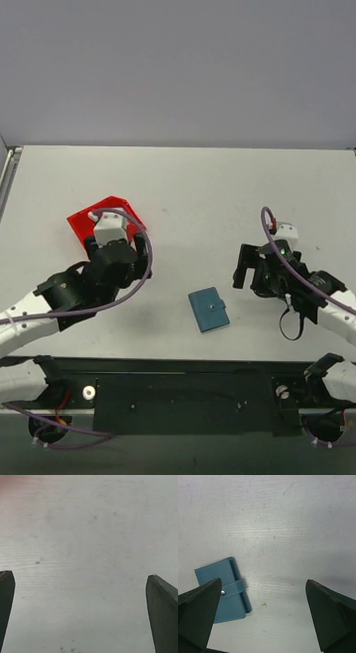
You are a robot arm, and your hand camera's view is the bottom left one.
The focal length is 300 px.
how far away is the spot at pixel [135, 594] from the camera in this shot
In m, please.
0.344 metres

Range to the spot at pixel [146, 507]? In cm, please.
36.1 centimetres

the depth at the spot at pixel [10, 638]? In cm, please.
31.2 centimetres

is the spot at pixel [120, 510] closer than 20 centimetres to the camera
no

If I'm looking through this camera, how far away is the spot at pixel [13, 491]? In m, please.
0.333 metres

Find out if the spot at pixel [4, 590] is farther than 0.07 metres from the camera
yes

